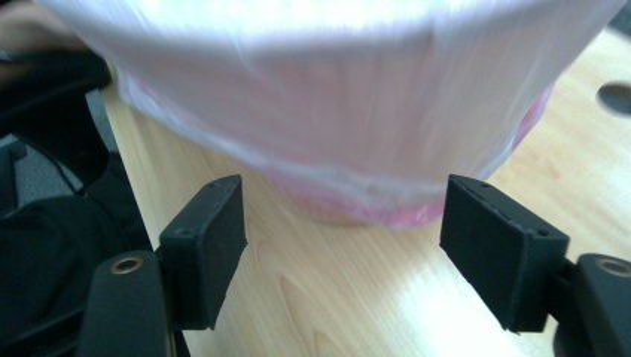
Please tell me the depth of the surface at x=341, y=308 as seen from the camera. In cm, please. Digits only. -> 28.5
What's the distance from my viewpoint to the surface at x=213, y=314? In cm, please. Digits only. -> 7.5
Work out which of the surface at x=234, y=326 and the surface at x=558, y=267 is closer to the camera. -> surface at x=558, y=267
Checking: how far is the surface at x=33, y=275 from my camera right now? In cm, please. Digits only. -> 31.9
